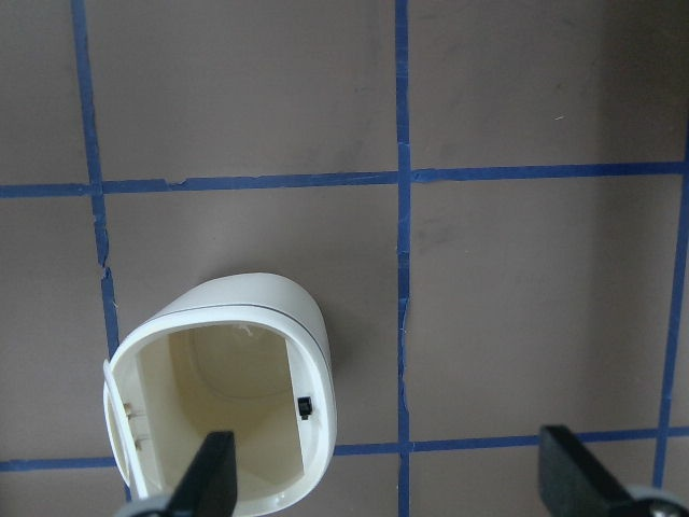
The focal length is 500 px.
300 millimeters — is point 670,219 closer than that to the camera? Reply YES or NO. NO
700 millimeters — is point 350,447 closer than that to the camera? Reply YES or NO. YES
890 millimeters — is point 405,171 closer than that to the camera? Reply YES or NO. YES
100 millimeters — is point 327,446 closer than that to the camera? Reply YES or NO. NO
600 millimeters — is point 199,302 closer than that to the camera? Reply YES or NO. YES
200 millimeters — is point 506,124 closer than that to the camera? Reply YES or NO. NO
From where this photo was taken, how far away is point 211,407 in millimeters? Leave out the unit. 410
